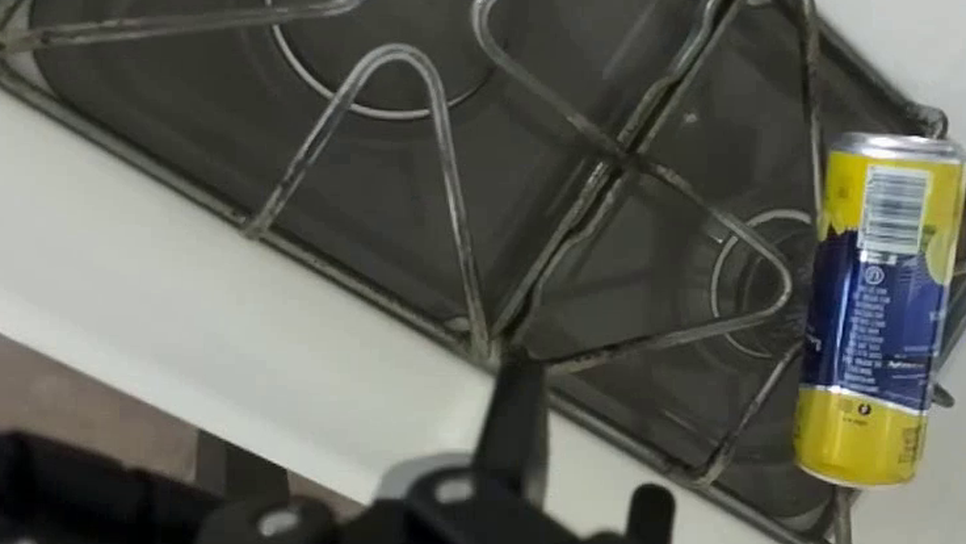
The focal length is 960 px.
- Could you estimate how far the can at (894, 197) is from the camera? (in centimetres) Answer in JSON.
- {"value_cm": 38.0}
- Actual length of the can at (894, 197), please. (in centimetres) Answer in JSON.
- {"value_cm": 14.5}
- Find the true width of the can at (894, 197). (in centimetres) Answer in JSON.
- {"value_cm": 5.5}
